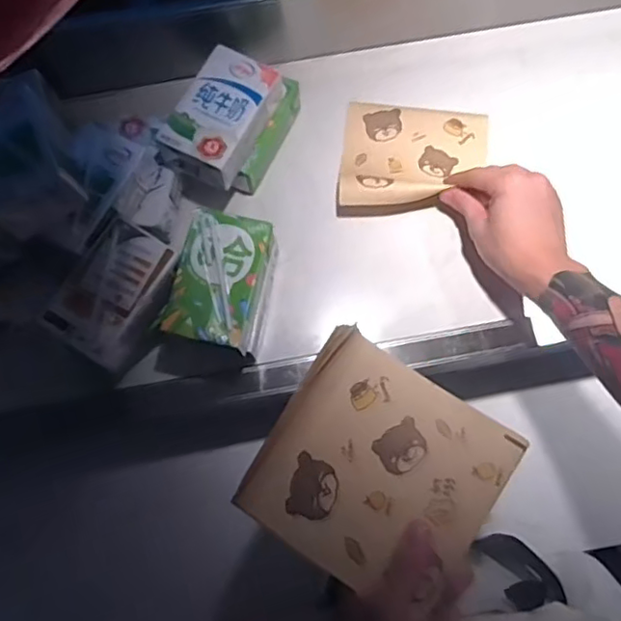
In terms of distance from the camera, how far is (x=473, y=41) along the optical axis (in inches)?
24.30

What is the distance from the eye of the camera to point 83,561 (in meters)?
0.636

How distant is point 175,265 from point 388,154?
9.60 inches

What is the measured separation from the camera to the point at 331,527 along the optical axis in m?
0.369

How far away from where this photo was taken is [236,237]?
0.481 metres

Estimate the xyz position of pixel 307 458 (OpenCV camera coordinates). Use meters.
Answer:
(-0.002, 0.093, 0.377)

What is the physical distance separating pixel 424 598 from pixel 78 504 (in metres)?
0.432

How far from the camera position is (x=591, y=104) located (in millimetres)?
608

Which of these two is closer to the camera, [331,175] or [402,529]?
[402,529]

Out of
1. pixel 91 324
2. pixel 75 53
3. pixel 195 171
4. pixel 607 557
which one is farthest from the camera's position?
pixel 607 557

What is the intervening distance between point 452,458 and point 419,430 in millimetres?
27

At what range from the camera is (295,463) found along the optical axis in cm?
37.3

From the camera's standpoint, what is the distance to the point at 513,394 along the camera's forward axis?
65.3cm

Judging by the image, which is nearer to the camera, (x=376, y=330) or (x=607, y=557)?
(x=376, y=330)

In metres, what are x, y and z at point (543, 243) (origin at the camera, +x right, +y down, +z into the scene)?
(0.186, -0.054, 0.478)

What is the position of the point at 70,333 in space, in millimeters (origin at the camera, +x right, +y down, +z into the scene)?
(-184, 17, 458)

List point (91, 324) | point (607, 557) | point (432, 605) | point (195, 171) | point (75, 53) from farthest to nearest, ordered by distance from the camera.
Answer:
point (607, 557), point (75, 53), point (195, 171), point (91, 324), point (432, 605)

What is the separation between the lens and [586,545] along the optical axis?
0.605 metres

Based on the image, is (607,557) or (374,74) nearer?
(374,74)

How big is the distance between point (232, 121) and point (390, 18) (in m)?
0.428

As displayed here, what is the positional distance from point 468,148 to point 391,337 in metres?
0.203

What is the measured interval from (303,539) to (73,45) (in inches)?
20.04

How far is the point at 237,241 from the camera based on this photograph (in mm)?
480
